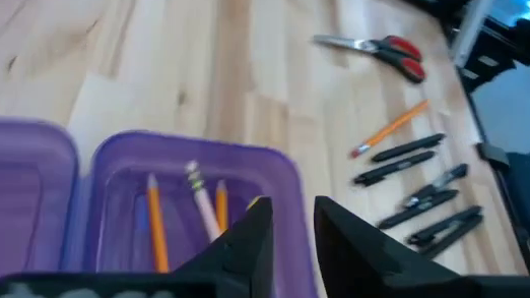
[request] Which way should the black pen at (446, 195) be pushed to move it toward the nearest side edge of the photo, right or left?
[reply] Right
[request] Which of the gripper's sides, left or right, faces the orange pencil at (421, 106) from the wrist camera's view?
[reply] Right
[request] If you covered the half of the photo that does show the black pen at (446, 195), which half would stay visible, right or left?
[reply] Left
